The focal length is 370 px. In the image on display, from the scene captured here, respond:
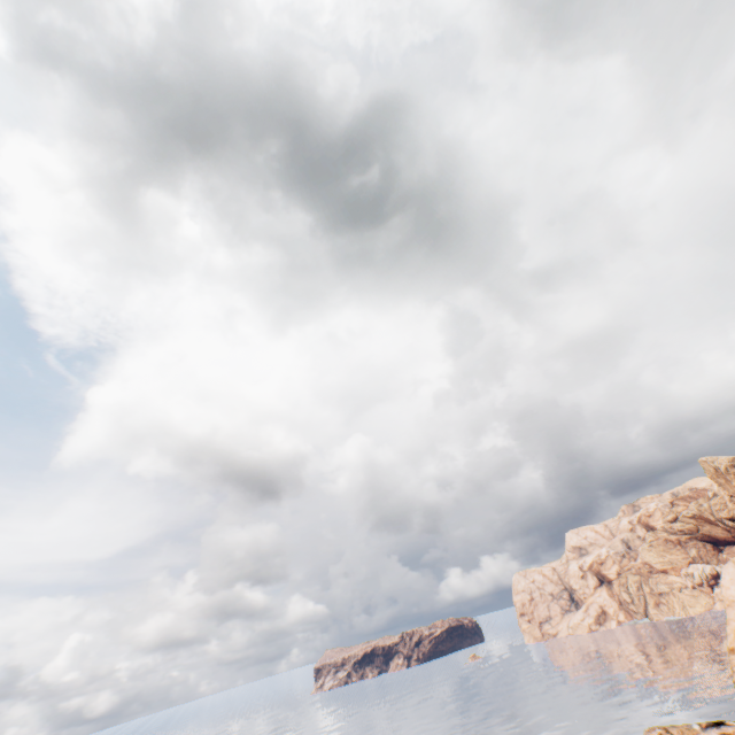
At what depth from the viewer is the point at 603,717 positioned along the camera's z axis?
2766 inches

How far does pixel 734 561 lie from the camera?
63344 millimetres

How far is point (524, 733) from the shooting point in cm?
7294

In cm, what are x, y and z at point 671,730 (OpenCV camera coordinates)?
(1671, 2000, 2022)

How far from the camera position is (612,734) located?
206 ft

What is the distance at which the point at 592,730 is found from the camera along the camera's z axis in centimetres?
6594

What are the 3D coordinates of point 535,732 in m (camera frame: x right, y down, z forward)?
(32.96, 71.44, 72.00)

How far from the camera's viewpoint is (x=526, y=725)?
251 ft

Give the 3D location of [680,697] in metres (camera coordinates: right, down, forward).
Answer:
(59.02, 62.27, 69.31)

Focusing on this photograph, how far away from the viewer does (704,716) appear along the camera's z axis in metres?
60.2

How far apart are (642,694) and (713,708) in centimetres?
1695

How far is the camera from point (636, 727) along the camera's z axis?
62688mm

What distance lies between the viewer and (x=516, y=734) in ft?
241

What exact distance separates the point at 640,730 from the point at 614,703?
55.0 feet
